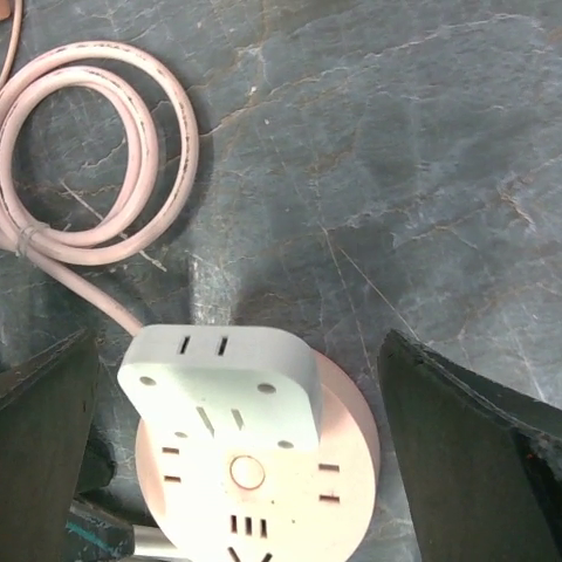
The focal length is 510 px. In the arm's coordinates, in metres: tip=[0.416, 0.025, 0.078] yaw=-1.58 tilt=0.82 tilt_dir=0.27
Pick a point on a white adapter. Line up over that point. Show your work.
White adapter: pixel (219, 383)
Going straight down, the gripper lands at: (249, 331)
Error right in the image ~ -0.009 m
Error up in the image ~ -0.016 m
Image right, in the arm's axes = (cos(yaw), sin(yaw)) = (cos(-1.58), sin(-1.58)) = (-0.009, -1.000)
Image up, in the arm's axes = (-sin(yaw), cos(yaw)) = (1.000, -0.009)
Move = error right * image right + error up * image up = -0.009 * (-0.009, -1.000) + (-0.016) * (1.000, -0.009) = (-0.016, 0.009) m
New position = tip + move = (0.416, 0.025) + (-0.016, 0.009) = (0.400, 0.034) m
Distance to move = sqrt((-0.016)**2 + 0.009**2) = 0.018 m
Already lined up (within 0.02 m)? 0.018 < 0.02, so yes
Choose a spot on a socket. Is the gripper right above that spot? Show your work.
Socket: pixel (247, 504)
Going straight down, the gripper lands at: (249, 331)
Error right in the image ~ -0.010 m
Error up in the image ~ -0.078 m
Image right, in the arm's axes = (cos(yaw), sin(yaw)) = (cos(-1.58), sin(-1.58)) = (-0.009, -1.000)
Image up, in the arm's axes = (-sin(yaw), cos(yaw)) = (1.000, -0.009)
Move = error right * image right + error up * image up = -0.010 * (-0.009, -1.000) + (-0.078) * (1.000, -0.009) = (-0.078, 0.011) m
New position = tip + move = (0.416, 0.025) + (-0.078, 0.011) = (0.338, 0.036) m
Distance to move = sqrt((-0.078)**2 + 0.011**2) = 0.079 m
Lined up (within 0.02 m)? 0.079 >= 0.02, so no
